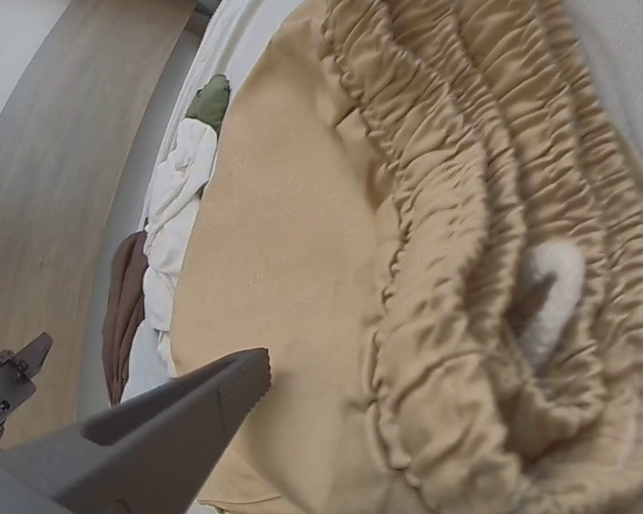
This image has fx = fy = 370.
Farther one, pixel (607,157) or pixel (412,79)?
pixel (412,79)
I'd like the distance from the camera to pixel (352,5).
8.4 cm
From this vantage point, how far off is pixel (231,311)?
16.3 cm
